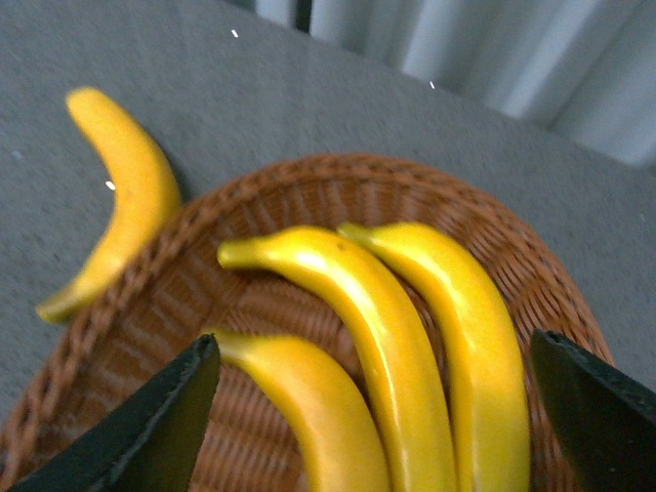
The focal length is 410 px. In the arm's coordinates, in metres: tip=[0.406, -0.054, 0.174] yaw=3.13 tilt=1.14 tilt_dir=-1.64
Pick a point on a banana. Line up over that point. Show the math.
Banana: pixel (147, 197)
Where the gripper would land: (320, 419)
Error right in the picture ~ -0.111 m
Error up in the picture ~ 0.135 m
Picture right, in the arm's axes = (cos(yaw), sin(yaw)) = (cos(3.13), sin(3.13)) = (-1.000, 0.012)
Picture up, in the arm's axes = (-sin(yaw), cos(yaw)) = (-0.012, -1.000)
Move = error right * picture right + error up * picture up = -0.111 * (-1.000, 0.012) + 0.135 * (-0.012, -1.000) = (0.109, -0.136) m
Goal = tip + move = (0.406, -0.054) + (0.109, -0.136) = (0.515, -0.190) m
Length of the move = sqrt(0.109**2 + (-0.136)**2) = 0.174 m
Lined up before the move (within 0.02 m)? 0.174 >= 0.02, so no
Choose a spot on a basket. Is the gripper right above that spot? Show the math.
Basket: pixel (174, 291)
Where the gripper would land: (320, 419)
Error right in the picture ~ -0.079 m
Error up in the picture ~ 0.069 m
Picture right, in the arm's axes = (cos(yaw), sin(yaw)) = (cos(3.13), sin(3.13)) = (-1.000, 0.012)
Picture up, in the arm's axes = (-sin(yaw), cos(yaw)) = (-0.012, -1.000)
Move = error right * picture right + error up * picture up = -0.079 * (-1.000, 0.012) + 0.069 * (-0.012, -1.000) = (0.078, -0.070) m
Goal = tip + move = (0.406, -0.054) + (0.078, -0.070) = (0.484, -0.124) m
Length of the move = sqrt(0.078**2 + (-0.070)**2) = 0.105 m
Lined up (within 0.02 m)? 0.105 >= 0.02, so no
